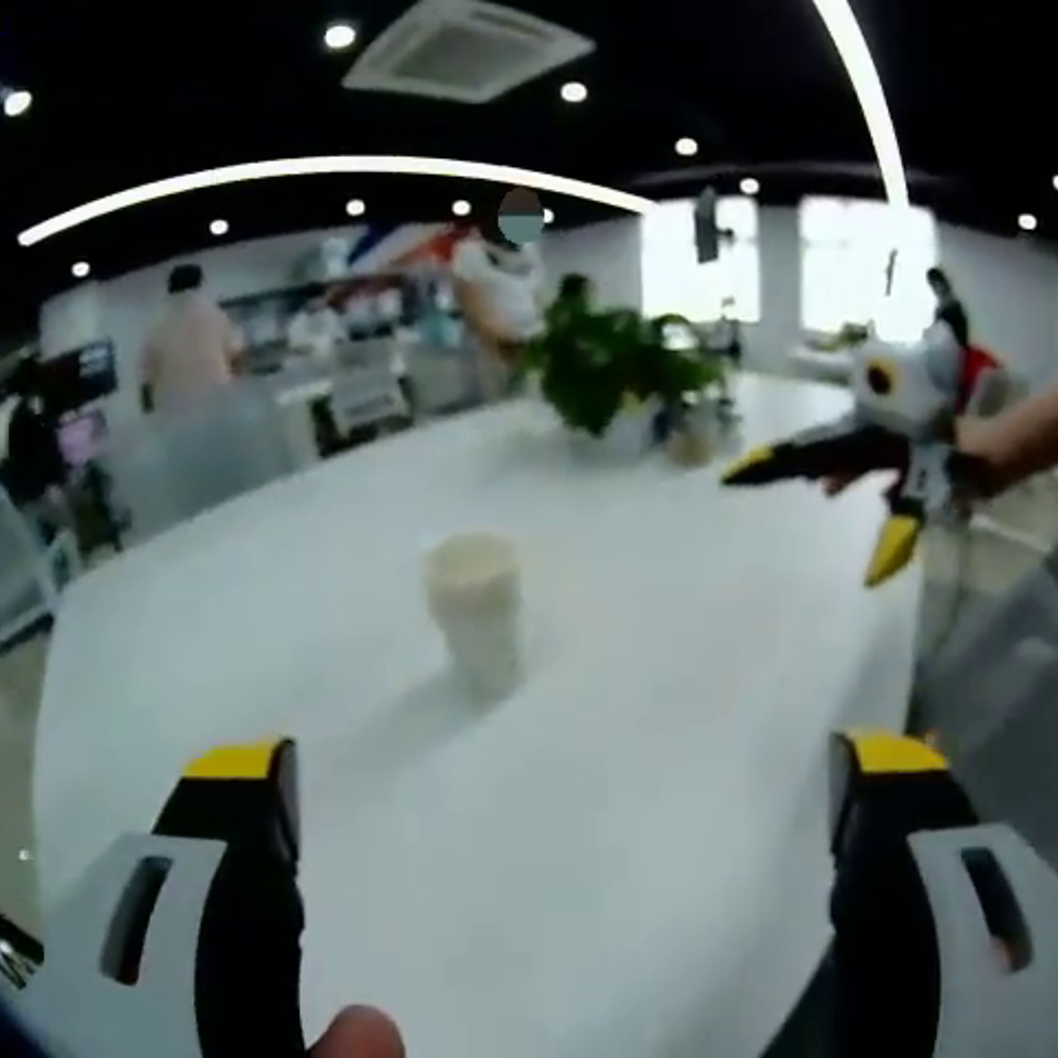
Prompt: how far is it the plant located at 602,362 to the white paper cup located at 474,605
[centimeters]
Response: 53.2 centimeters

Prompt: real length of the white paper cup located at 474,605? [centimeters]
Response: 13.2 centimeters

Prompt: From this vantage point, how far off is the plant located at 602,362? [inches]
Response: 28.0 inches

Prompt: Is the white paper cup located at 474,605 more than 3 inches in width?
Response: no

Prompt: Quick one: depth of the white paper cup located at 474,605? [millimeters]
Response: 316 millimeters

